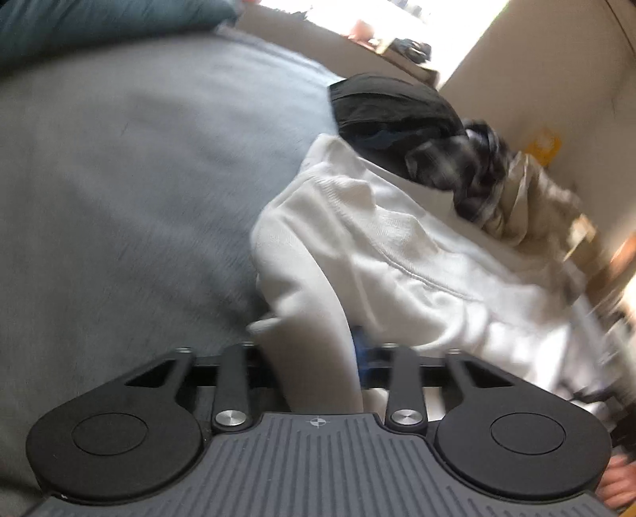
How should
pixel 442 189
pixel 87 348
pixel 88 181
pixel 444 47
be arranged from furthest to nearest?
1. pixel 444 47
2. pixel 442 189
3. pixel 88 181
4. pixel 87 348

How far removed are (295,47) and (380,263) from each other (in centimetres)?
152.9

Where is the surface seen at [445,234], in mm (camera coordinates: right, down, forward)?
(139, -32, 314)

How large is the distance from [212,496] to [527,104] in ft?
7.064

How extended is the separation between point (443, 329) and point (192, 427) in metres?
0.172

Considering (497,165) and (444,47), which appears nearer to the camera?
(497,165)

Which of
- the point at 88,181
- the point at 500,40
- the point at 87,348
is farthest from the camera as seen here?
the point at 500,40

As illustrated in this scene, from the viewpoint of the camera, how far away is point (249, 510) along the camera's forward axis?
0.036 metres

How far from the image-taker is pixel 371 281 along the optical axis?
0.582ft

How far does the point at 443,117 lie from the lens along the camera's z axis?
0.374m

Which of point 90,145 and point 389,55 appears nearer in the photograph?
point 90,145

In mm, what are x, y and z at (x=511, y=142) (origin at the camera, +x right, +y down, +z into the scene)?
(1264, -788, 1563)

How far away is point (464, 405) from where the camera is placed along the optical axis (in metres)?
0.062

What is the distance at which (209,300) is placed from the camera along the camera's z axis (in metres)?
0.154

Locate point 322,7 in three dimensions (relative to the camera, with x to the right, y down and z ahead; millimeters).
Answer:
(13, -1769, 1511)

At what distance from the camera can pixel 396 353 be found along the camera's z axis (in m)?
0.098

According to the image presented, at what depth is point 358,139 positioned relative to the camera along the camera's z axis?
0.393 meters

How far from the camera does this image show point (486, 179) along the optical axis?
38.8 centimetres

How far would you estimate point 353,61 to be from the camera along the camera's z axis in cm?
131.0

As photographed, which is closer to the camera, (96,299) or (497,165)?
(96,299)

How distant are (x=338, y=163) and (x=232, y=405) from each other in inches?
10.36

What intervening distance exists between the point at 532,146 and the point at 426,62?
0.866 m

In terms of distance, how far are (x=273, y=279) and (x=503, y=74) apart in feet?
6.384
